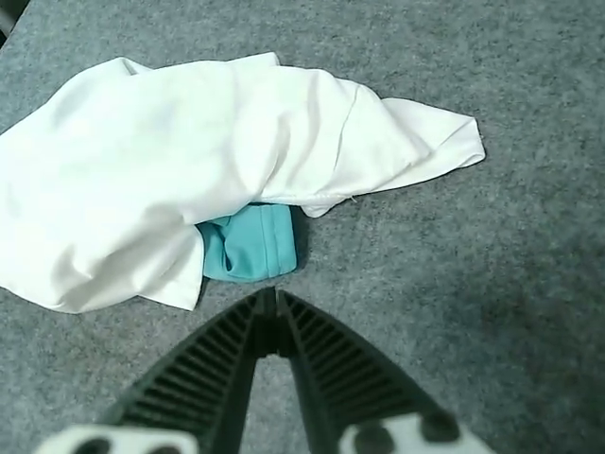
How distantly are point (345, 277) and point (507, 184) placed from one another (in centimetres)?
10.9

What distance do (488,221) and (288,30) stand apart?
202 mm

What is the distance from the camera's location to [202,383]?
9.1cm

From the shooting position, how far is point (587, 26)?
27.1cm

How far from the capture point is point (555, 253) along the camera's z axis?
23.2cm

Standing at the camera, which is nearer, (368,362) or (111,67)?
(368,362)

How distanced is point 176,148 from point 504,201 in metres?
0.193

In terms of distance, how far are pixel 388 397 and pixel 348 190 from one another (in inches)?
7.05

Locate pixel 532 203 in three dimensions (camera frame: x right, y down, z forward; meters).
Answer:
(0.132, -0.014, 0.243)

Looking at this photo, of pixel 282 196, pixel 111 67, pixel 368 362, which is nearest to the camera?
pixel 368 362

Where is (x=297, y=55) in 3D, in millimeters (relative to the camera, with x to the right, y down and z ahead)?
(-2, -127, 315)

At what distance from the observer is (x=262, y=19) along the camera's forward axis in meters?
0.333

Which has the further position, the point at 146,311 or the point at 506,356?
the point at 146,311

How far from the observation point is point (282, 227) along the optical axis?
25.2 cm

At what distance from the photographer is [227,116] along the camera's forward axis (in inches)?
10.29

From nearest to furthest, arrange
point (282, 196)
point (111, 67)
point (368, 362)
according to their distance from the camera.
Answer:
point (368, 362)
point (282, 196)
point (111, 67)

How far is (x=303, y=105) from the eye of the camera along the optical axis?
260mm

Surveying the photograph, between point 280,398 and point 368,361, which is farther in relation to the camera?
point 280,398

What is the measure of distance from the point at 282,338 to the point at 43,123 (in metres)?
0.236

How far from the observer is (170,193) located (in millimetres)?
235

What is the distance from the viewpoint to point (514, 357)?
22.0 cm

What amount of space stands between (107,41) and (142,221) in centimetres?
22.2

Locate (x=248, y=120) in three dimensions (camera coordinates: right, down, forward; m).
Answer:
(-0.032, -0.066, 0.260)
